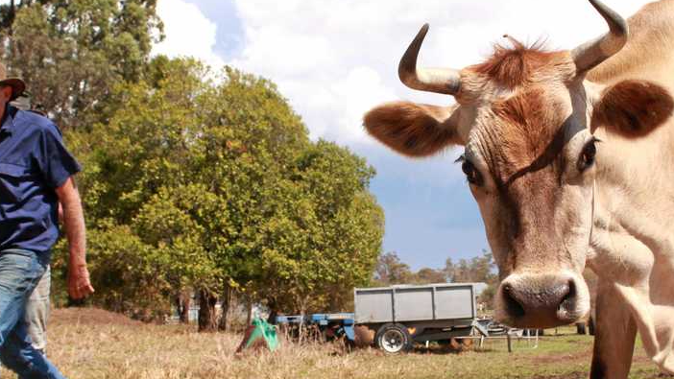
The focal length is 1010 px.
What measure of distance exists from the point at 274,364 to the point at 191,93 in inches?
801

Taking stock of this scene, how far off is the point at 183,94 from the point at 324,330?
1099 cm

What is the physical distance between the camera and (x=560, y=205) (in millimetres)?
3936

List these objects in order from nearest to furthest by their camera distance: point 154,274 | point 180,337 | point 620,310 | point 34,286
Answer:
1. point 620,310
2. point 34,286
3. point 180,337
4. point 154,274

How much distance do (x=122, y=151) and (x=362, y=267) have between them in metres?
9.16

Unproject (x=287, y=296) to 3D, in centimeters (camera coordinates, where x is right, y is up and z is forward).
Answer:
(-173, -378, 3533)

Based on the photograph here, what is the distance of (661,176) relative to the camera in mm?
4441

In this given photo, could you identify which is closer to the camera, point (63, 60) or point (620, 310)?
point (620, 310)

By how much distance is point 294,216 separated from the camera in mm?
33718

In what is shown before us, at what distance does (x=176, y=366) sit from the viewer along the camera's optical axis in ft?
50.5

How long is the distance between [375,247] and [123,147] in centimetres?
989

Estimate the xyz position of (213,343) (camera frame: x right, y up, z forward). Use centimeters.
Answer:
(-294, -367, 2400)

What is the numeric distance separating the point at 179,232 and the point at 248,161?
3.21 metres

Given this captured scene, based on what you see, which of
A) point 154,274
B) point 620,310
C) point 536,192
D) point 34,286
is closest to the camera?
point 536,192

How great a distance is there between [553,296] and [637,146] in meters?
1.15

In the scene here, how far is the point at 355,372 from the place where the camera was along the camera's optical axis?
1582cm

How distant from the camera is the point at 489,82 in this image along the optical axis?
4.21 m

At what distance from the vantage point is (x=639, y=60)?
189 inches

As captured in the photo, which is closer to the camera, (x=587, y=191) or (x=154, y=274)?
(x=587, y=191)

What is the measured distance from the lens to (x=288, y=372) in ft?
47.4

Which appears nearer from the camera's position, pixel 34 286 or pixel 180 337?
pixel 34 286

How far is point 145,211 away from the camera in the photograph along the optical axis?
32.4 m

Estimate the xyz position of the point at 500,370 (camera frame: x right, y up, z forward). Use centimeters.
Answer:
(292, -323, 1776)
